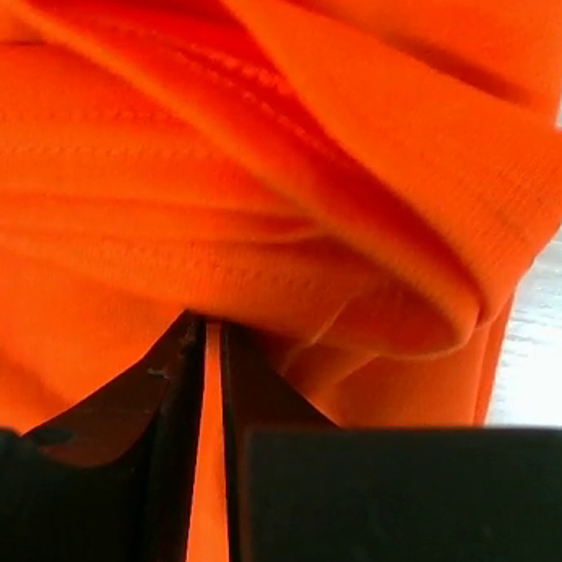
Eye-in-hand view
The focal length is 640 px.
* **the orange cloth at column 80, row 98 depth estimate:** 122mm
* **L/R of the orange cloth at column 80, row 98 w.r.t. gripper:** left
